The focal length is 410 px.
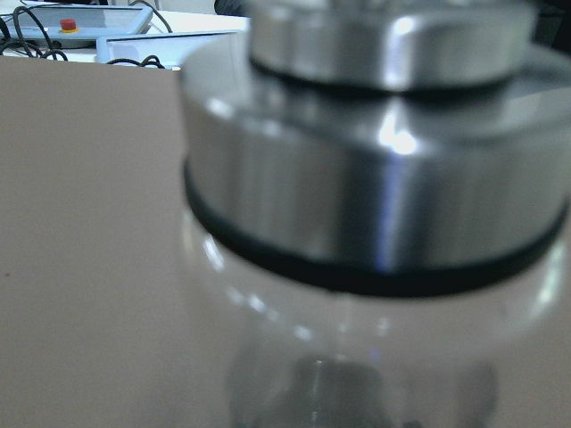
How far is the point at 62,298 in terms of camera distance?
23.1 centimetres

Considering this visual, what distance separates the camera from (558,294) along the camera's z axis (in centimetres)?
25.9

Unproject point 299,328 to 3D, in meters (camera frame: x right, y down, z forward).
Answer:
(0.007, 0.064, 0.227)

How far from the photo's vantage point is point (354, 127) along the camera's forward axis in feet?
1.055

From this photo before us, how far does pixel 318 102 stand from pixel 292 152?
0.074 m

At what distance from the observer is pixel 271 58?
0.397 m

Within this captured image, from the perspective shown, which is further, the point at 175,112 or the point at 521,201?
the point at 175,112

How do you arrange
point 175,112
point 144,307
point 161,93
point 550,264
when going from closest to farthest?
point 144,307
point 550,264
point 175,112
point 161,93

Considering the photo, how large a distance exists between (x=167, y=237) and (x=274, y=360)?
114 millimetres

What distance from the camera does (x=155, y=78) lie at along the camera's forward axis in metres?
0.485

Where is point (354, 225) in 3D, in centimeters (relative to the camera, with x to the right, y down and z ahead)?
(4.7, 0.9, 28.6)

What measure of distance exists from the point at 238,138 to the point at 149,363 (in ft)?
0.584

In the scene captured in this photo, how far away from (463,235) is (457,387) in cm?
12.8

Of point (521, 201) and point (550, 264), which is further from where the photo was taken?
point (521, 201)

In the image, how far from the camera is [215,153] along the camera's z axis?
1.083 ft

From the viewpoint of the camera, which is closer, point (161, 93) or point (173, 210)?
point (173, 210)

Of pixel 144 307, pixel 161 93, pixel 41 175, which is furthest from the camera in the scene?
pixel 161 93

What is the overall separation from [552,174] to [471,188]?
0.293ft

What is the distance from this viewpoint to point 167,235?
27.6 centimetres

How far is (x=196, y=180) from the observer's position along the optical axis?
33.6 cm

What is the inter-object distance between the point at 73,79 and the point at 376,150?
1.190ft

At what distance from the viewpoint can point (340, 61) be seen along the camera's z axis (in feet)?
1.233

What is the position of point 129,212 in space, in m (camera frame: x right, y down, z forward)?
(-0.111, 0.000, 0.293)
